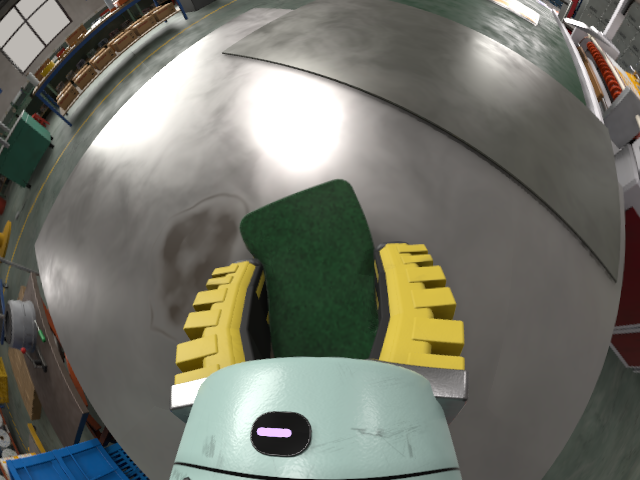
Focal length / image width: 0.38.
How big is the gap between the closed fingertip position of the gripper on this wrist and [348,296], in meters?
0.01

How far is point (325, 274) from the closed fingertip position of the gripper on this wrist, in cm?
0.8

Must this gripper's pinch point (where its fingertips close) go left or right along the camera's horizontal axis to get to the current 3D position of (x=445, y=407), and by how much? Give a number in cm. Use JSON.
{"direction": "right", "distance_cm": 2.9}

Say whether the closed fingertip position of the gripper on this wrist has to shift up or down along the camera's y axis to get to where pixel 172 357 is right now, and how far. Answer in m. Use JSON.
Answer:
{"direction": "down", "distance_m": 0.060}

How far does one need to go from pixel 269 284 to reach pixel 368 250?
0.167ft

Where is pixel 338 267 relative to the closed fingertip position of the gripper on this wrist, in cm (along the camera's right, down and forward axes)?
(0.9, -1.1, -0.1)

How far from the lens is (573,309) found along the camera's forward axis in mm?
116

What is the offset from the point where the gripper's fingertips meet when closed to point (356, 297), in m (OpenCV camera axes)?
(0.017, 0.003, -0.005)

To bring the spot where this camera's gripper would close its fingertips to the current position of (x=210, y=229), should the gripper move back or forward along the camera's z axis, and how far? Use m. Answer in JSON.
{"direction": "forward", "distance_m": 0.047}

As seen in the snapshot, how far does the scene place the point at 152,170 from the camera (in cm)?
19.0

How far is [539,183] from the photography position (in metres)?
0.15

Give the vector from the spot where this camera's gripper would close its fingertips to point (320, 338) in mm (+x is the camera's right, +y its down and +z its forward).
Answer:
(0, 22, -10)

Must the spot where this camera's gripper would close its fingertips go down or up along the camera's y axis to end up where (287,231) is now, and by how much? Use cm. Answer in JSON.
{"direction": "up", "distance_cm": 2.8}

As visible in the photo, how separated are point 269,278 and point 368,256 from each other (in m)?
0.05

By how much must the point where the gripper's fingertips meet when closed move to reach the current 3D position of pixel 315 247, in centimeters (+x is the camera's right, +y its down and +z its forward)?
(-0.2, -2.0, 0.3)

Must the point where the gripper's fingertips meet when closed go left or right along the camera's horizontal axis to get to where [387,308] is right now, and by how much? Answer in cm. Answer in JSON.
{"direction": "right", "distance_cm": 2.2}

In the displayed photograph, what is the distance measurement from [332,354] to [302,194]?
82mm

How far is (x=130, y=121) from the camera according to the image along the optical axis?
0.739ft

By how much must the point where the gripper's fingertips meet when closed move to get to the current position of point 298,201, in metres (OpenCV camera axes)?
(-0.011, -0.044, 0.011)

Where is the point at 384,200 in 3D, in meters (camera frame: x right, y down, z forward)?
(0.043, -0.026, 0.158)
